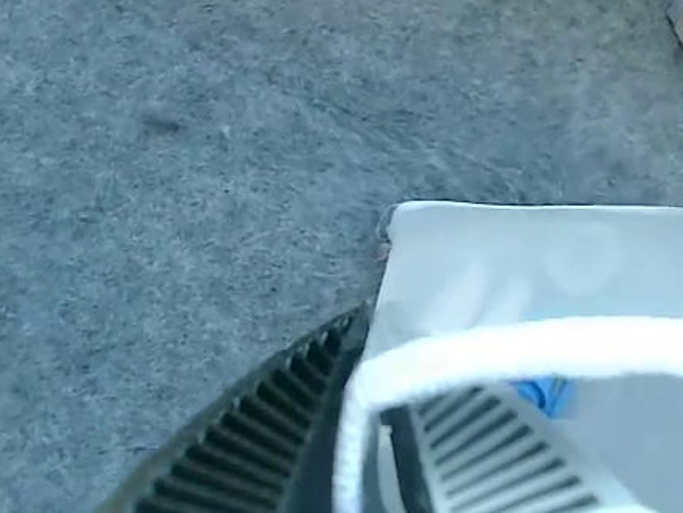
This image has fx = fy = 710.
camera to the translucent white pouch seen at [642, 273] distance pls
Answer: 25.5 centimetres.
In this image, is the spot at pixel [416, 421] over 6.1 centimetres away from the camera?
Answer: Yep.
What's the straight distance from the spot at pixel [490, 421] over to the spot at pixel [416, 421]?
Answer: 1.1 centimetres.
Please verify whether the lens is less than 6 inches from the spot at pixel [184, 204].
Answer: Nope.
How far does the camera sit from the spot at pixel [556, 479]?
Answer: 8.8 centimetres.
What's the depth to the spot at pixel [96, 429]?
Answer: 27.2 centimetres.
